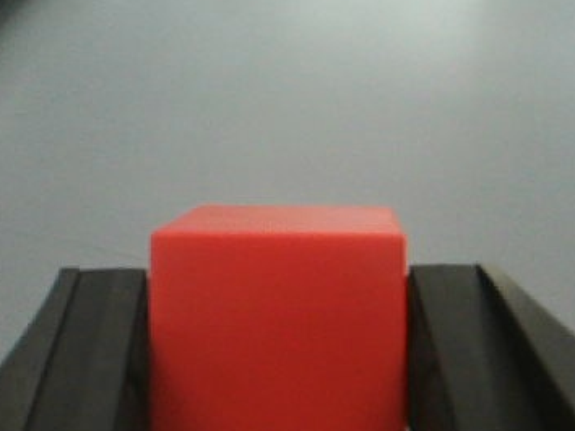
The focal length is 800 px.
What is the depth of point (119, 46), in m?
2.185
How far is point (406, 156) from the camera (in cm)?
167.7
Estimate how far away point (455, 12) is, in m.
2.112
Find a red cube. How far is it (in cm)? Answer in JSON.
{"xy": [276, 308], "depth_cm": 10.4}
